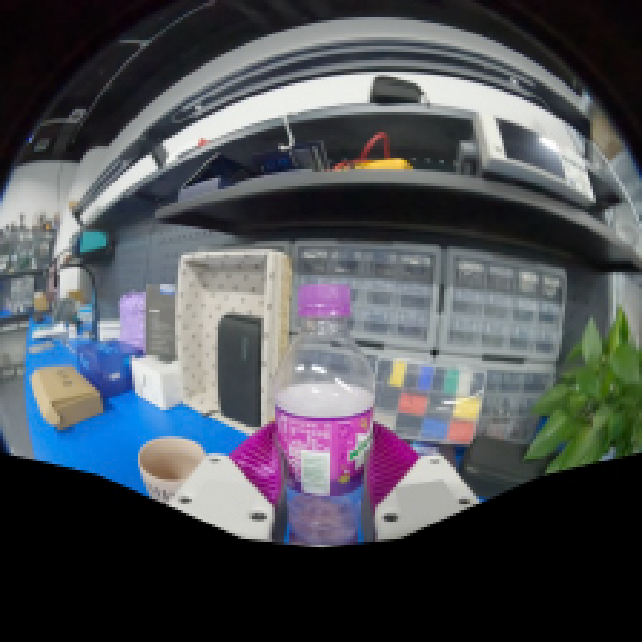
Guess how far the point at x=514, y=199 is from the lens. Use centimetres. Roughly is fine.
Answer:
Approximately 22 cm.
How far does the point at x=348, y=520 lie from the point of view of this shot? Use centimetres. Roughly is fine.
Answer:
Approximately 12 cm.
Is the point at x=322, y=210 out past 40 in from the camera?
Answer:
Nope.
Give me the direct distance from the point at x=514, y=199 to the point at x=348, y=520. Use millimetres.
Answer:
Approximately 382 mm.
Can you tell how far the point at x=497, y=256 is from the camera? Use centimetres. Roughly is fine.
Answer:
Approximately 35 cm.
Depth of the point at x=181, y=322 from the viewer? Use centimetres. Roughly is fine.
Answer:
Approximately 49 cm.
